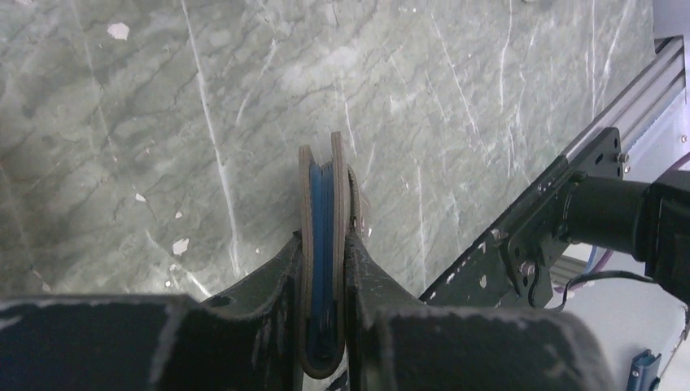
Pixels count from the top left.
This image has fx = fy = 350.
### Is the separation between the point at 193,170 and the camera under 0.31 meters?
yes

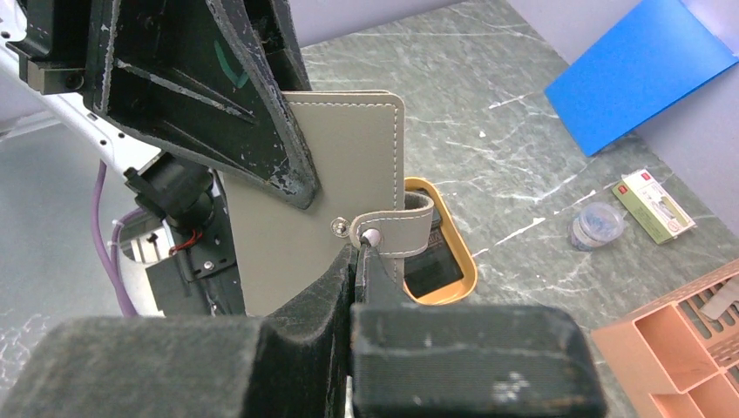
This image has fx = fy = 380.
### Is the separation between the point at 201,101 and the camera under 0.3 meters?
yes

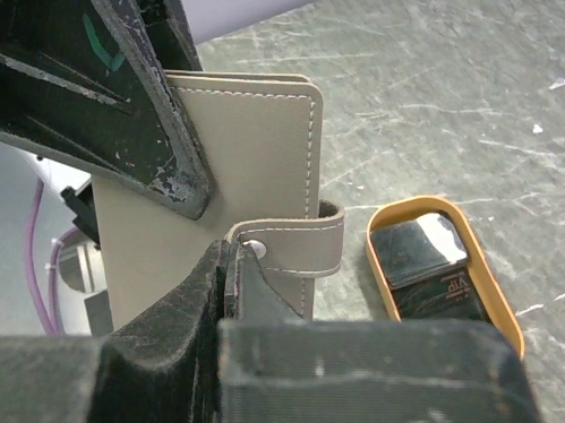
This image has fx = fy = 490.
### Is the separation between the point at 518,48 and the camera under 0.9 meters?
yes

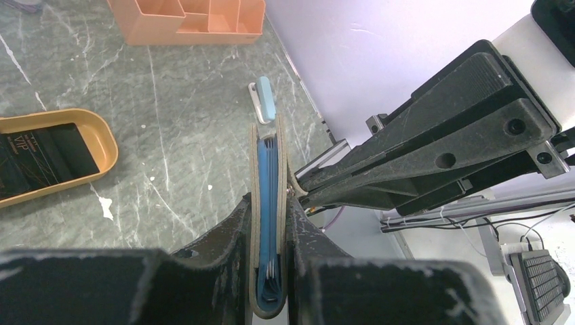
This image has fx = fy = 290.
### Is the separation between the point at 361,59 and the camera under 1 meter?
yes

